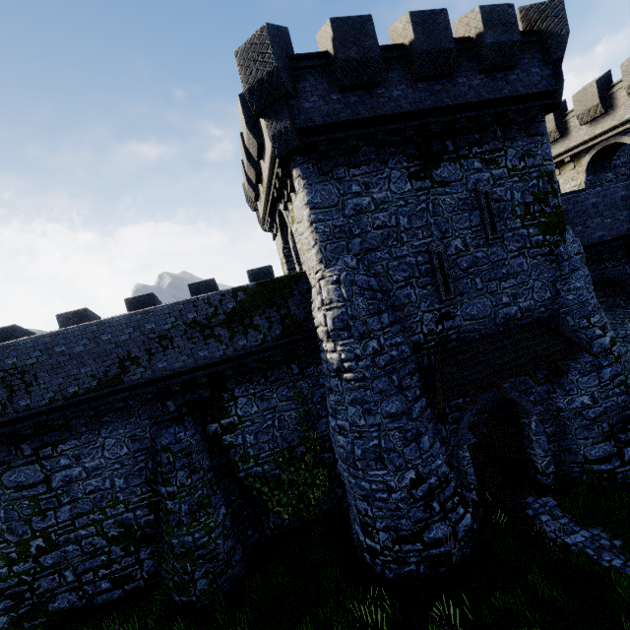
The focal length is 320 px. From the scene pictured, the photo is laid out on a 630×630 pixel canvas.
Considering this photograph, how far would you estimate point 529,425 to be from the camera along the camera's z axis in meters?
12.0

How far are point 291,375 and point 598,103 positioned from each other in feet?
74.2

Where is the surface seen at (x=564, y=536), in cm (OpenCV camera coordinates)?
(790, 702, 997)

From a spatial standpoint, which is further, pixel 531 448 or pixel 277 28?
pixel 531 448

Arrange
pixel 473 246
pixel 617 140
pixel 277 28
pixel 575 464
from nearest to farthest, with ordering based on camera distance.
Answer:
1. pixel 277 28
2. pixel 473 246
3. pixel 575 464
4. pixel 617 140

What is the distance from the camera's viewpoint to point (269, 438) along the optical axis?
1302cm

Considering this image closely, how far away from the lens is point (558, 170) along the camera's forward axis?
21453mm

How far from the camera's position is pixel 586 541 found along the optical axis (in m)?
9.65

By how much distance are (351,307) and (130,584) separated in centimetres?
1356

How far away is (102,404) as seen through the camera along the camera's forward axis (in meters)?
11.4

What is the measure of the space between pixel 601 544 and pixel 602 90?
22.4m

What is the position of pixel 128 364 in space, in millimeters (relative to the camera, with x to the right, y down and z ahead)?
(-6773, 1805, 11438)

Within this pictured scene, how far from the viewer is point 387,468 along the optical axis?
31.9 ft

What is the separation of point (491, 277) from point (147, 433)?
14.2m

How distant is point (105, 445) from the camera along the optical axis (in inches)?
464

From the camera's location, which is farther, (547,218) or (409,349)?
(547,218)

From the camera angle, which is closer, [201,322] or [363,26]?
[363,26]

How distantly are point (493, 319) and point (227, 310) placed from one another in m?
9.89

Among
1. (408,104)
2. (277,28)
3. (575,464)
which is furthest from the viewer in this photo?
(575,464)

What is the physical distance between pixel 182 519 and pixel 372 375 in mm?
8303

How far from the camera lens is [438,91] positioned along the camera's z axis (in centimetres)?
1032

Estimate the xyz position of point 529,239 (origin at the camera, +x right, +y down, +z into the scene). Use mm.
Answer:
(7970, -2803, 11727)

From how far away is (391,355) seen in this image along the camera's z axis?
10.0m
